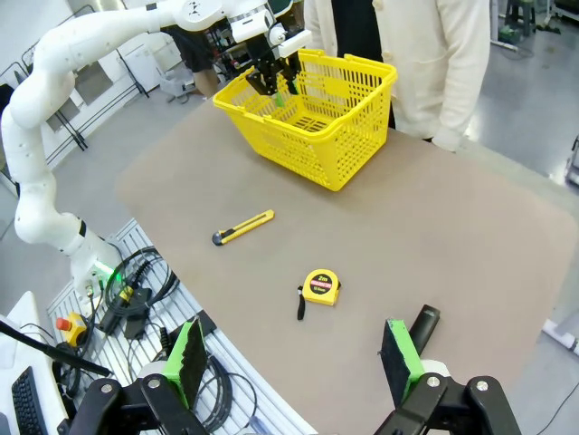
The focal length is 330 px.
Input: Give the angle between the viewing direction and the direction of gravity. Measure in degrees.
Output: 41°
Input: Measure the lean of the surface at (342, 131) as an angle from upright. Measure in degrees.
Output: 14°
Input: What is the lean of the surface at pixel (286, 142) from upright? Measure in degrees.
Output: 8°
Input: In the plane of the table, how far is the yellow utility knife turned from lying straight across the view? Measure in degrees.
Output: 19°
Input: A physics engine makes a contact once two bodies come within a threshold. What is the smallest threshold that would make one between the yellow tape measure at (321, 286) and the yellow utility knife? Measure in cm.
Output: 17.5 cm
